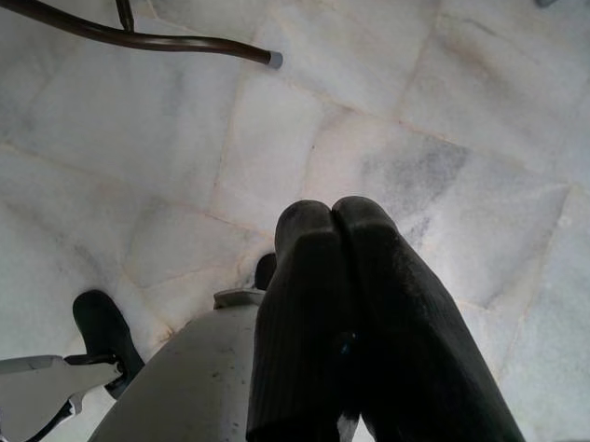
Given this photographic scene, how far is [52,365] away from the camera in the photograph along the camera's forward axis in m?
0.43

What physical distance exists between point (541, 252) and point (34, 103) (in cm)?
88.8

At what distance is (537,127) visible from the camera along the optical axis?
24.58 inches

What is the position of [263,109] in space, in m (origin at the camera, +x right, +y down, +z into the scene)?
(-0.053, -0.186, 0.626)

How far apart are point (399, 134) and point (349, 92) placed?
0.11 metres

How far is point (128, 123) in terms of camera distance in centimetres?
62.7

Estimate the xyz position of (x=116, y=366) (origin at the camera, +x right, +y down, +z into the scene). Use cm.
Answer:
(-26.9, 21.9, 56.8)

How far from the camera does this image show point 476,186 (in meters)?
0.64

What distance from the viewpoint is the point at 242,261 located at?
633 millimetres

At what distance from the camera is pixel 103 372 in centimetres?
51.4

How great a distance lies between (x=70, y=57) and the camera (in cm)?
62.4

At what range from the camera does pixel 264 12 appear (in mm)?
621

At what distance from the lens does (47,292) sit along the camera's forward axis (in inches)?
25.02

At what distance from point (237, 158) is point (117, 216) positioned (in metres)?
0.22

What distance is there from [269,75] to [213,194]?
0.22m

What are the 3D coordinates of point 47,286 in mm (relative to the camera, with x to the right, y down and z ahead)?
(-418, 111, 635)

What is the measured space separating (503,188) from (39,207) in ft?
2.56

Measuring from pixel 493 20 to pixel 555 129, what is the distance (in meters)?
0.21
